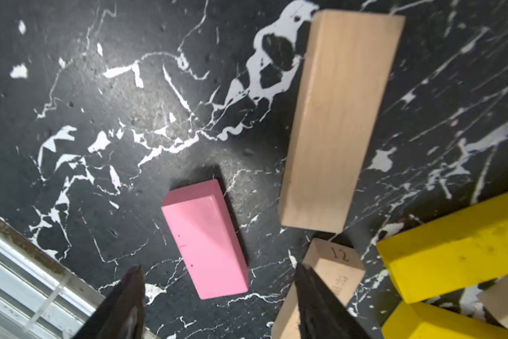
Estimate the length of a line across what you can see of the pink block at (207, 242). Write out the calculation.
Physical size ≈ 6.3 cm
Edge pixels: (188, 185), (226, 296)
Size in the image = √((226 - 188)² + (296 - 185)²) = 117 px
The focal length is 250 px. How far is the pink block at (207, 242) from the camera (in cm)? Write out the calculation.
Depth = focal length · physical size / size in the image = 250 · 6.3 / 117 = 13.5 cm
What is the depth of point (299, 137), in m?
0.106
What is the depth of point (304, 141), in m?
0.106
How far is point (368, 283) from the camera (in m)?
0.146
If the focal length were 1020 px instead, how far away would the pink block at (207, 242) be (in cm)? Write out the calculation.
Depth = focal length · physical size / size in the image = 1020 · 6.3 / 117 = 54.9 cm
